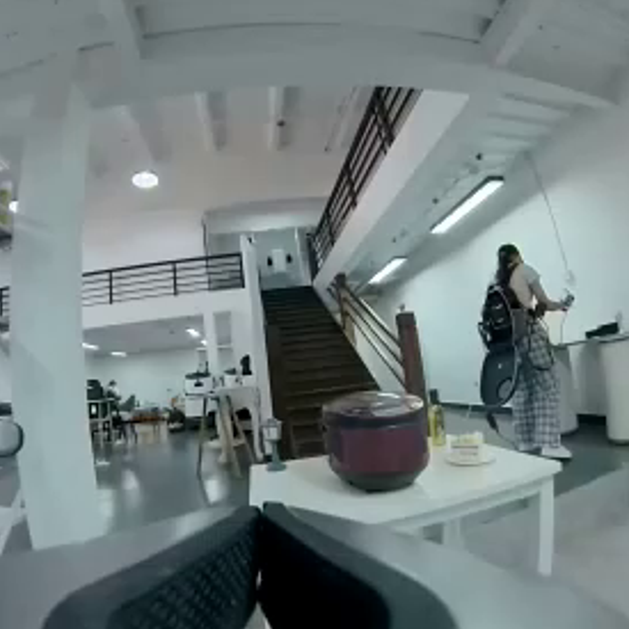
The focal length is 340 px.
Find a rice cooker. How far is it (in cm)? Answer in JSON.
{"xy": [376, 438], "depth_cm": 77.7}
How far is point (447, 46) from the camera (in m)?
1.488
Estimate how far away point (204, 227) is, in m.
8.062
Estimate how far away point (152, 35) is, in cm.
141.4
